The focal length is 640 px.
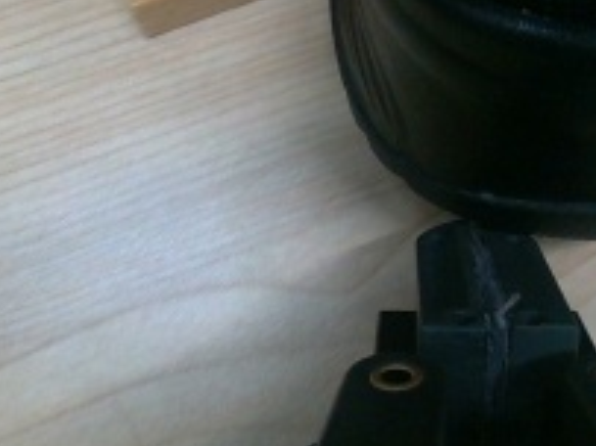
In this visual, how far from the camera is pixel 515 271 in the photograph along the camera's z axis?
0.273ft

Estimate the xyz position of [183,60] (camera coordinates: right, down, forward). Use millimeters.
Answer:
(-23, -34, 141)

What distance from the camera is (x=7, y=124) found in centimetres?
14.2

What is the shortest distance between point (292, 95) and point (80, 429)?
7.5 centimetres

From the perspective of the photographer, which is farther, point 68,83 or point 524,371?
point 68,83

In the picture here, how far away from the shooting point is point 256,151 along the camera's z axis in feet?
0.432

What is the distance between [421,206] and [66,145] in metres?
0.073

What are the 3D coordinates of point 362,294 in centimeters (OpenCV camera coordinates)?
(1.2, 1.3, 11.9)

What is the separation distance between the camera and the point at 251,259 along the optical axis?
0.124 metres

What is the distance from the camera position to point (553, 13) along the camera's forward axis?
59 mm

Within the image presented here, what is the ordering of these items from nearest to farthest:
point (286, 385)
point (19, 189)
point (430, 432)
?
point (430, 432)
point (286, 385)
point (19, 189)

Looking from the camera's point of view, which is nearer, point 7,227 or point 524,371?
point 524,371

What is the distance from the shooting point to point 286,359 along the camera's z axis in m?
0.117

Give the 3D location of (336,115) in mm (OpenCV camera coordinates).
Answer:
(8, -22, 131)

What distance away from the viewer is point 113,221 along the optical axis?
132 millimetres

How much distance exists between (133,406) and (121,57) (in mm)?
72

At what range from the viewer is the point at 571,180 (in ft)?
0.279

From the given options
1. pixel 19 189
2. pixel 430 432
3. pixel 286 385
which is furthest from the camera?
pixel 19 189

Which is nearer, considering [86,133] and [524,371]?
[524,371]

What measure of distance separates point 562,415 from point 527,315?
0.041 ft

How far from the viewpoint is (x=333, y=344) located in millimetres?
116

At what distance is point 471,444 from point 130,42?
110mm

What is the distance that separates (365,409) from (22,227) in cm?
9.2
